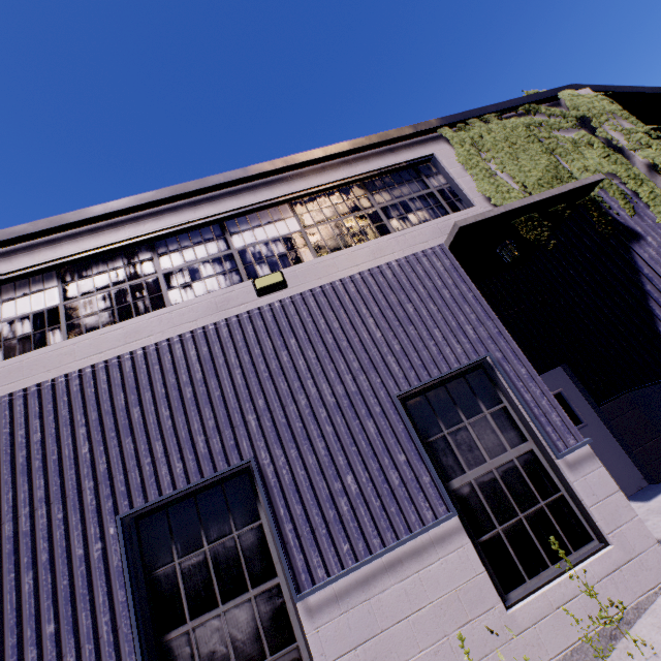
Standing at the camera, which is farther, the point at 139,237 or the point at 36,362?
the point at 139,237

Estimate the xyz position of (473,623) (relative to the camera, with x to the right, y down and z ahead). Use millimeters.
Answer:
(1489, 3047, 3439)

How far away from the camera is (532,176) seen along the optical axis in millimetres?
6129

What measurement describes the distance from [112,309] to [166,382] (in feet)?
5.30

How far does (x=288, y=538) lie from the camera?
3.69 meters

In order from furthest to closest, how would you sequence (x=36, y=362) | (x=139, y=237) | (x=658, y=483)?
1. (x=658, y=483)
2. (x=139, y=237)
3. (x=36, y=362)

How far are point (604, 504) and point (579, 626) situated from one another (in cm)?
132

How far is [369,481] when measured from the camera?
3.97 meters

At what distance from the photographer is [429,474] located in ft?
13.2

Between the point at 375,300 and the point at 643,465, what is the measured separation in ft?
19.6

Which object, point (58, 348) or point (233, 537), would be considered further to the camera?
point (58, 348)

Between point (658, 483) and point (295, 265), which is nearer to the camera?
point (295, 265)

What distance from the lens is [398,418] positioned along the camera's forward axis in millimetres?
4301

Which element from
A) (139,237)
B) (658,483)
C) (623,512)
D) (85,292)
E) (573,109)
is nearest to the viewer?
(623,512)

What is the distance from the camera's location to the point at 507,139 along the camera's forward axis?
6676mm

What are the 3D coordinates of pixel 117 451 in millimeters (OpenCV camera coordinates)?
(-2584, 1470, 4004)

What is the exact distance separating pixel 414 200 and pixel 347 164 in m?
1.45

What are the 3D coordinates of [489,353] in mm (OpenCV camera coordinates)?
(2245, 329, 4680)

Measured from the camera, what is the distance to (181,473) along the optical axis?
3.93m

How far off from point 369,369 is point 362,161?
4.17m

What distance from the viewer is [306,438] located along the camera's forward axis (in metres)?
4.15

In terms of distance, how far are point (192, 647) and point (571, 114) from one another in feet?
34.8

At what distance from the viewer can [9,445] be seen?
3990 millimetres
